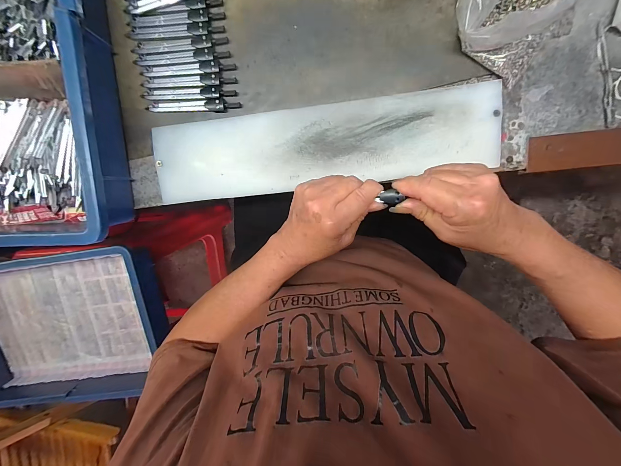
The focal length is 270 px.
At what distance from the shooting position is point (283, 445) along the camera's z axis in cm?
16.2

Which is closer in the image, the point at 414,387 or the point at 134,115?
the point at 414,387

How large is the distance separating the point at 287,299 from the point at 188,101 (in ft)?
0.85

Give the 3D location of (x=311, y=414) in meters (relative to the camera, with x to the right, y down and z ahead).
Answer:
(0.001, 0.117, 0.173)

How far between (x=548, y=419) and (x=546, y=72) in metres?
0.34

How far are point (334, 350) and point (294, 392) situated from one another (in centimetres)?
4.4

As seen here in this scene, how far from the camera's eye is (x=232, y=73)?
31.3 centimetres

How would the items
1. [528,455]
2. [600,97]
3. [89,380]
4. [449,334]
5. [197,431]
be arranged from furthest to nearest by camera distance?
[89,380], [600,97], [449,334], [197,431], [528,455]

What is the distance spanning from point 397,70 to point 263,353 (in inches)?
12.90

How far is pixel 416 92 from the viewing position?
0.30m

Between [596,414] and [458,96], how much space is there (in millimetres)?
292

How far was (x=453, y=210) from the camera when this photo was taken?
207mm

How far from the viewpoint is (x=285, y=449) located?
159 millimetres

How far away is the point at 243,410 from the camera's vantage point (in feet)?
0.61

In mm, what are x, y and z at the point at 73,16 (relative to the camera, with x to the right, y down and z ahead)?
(-220, -201, 249)

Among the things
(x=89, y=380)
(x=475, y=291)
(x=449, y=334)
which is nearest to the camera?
(x=449, y=334)

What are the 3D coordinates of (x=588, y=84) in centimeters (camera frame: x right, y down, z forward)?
(30.2, -16.1, 29.1)

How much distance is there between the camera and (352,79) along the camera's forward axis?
0.31 meters

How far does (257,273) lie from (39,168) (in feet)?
0.97

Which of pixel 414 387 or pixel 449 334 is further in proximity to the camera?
pixel 449 334

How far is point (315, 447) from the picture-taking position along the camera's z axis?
15.8 cm

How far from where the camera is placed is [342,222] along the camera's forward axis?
0.23 meters
